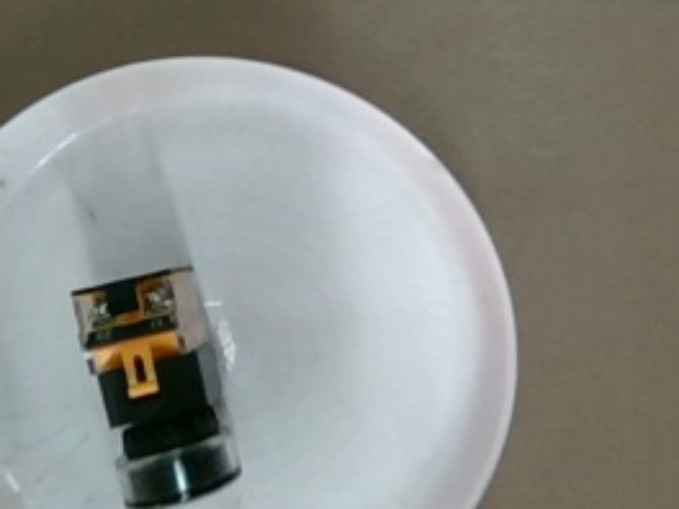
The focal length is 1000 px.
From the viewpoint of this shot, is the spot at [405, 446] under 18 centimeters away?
No
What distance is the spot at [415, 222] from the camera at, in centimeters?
31 centimeters
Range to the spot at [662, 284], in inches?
13 inches
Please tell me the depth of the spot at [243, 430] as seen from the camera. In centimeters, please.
33 centimeters
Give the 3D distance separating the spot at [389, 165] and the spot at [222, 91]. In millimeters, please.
55 millimeters
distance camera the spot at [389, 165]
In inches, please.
12 inches
